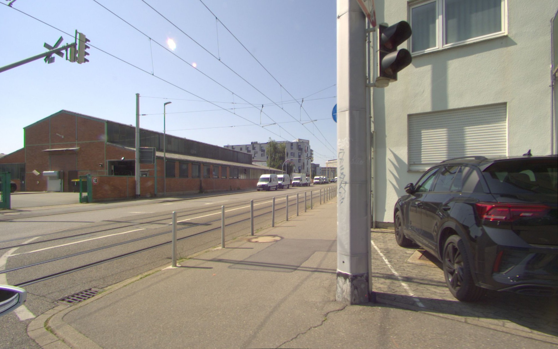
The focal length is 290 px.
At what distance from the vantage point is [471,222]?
2.83 m

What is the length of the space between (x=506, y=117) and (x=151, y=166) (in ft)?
94.0

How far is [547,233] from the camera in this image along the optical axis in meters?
2.40

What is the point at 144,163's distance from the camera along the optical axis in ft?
85.3

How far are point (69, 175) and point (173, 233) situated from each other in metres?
31.3

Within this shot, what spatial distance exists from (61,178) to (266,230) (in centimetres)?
3366

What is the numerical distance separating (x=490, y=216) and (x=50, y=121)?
138 ft

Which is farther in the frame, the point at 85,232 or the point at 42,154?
the point at 42,154

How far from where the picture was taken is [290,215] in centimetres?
1244

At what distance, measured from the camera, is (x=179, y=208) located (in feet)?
56.9

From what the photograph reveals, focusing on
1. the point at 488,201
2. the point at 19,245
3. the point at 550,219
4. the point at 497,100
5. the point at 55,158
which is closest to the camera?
the point at 550,219

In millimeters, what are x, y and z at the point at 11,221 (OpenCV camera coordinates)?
(-11653, 1746, 12431)

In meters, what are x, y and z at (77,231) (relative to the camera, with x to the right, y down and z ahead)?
(-6.08, 1.50, 8.59)

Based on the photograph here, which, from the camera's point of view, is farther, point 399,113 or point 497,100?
point 399,113

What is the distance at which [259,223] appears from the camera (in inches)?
398

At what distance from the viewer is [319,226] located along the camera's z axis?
28.0ft

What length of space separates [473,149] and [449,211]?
4203 mm

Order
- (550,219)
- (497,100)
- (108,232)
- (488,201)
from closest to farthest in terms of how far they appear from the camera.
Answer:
1. (550,219)
2. (488,201)
3. (497,100)
4. (108,232)

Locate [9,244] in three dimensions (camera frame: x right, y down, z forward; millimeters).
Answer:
(-6477, 1499, 6850)

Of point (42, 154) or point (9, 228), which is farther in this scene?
point (42, 154)

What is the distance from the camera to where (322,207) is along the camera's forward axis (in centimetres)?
1537

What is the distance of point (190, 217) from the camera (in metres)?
11.5

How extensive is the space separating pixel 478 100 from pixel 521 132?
105cm
